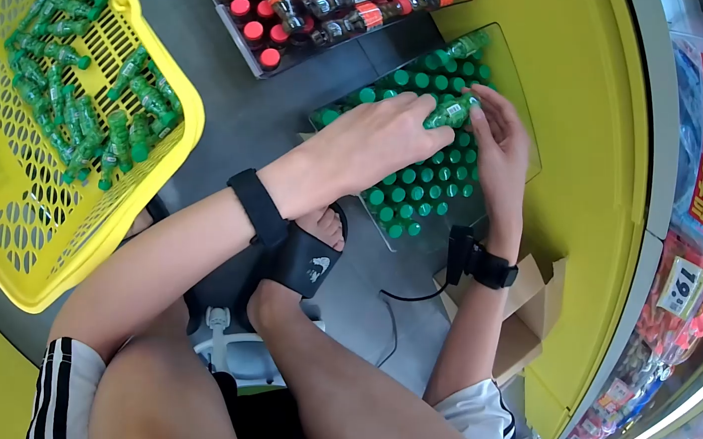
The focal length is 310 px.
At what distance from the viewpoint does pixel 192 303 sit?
47.9cm

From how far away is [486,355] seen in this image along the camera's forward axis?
1.032 feet

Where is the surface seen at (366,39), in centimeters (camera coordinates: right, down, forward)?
(2.7, -29.0, 43.2)

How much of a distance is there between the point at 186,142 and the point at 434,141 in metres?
0.20

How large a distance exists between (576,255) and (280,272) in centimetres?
54.4

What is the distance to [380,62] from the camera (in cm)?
45.0

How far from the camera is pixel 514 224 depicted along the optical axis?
30.5 cm

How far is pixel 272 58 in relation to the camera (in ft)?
0.99

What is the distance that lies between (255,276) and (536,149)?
507mm

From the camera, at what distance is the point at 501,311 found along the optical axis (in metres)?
0.32

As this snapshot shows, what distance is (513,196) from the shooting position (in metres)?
0.30

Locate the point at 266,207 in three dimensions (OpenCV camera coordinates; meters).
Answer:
(-0.063, -0.010, 0.225)

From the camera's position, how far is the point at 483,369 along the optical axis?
0.32 meters

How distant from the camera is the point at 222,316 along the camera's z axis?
483mm

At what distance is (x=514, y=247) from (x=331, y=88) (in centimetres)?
35.3

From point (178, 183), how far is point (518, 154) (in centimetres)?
47.4

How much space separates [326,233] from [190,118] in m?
0.33

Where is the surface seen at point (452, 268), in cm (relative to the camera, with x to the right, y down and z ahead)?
(12.6, 5.9, 36.3)
